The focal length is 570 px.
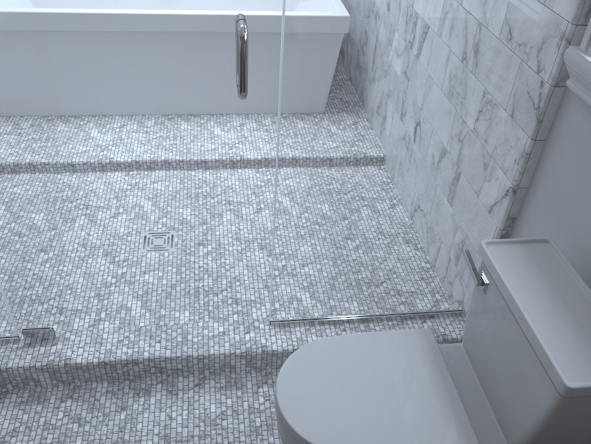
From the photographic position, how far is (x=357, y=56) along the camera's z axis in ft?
16.3

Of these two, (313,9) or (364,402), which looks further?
(313,9)

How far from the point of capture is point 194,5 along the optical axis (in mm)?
4831

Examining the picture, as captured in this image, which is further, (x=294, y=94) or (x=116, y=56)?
(x=294, y=94)

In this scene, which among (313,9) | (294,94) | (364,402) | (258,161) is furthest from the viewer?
(313,9)

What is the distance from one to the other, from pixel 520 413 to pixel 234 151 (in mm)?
3081

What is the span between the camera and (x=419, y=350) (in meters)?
1.50

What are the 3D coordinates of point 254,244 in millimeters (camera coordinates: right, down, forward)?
(-260, 141, 3658)

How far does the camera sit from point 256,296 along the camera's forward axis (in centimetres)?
351

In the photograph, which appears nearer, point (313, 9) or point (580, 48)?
point (580, 48)

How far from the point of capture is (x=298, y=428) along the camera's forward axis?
4.25 feet

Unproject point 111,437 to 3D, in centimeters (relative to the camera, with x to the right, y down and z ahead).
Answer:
(-56, 66, 175)

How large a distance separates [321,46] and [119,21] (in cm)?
153

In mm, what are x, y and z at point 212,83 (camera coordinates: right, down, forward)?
(-622, -1035, 4314)

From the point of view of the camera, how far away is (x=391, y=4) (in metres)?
4.56

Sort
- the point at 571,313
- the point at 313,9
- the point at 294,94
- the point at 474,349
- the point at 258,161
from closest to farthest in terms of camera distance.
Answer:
1. the point at 571,313
2. the point at 474,349
3. the point at 258,161
4. the point at 294,94
5. the point at 313,9

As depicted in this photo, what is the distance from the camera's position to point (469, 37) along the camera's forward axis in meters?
4.05

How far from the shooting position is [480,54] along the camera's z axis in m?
4.01

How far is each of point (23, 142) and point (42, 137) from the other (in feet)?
0.42

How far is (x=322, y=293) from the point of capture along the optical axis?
373 cm

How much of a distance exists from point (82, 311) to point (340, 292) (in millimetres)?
1604

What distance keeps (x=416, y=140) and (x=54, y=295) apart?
2.68 m

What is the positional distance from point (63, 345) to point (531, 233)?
1.52 m
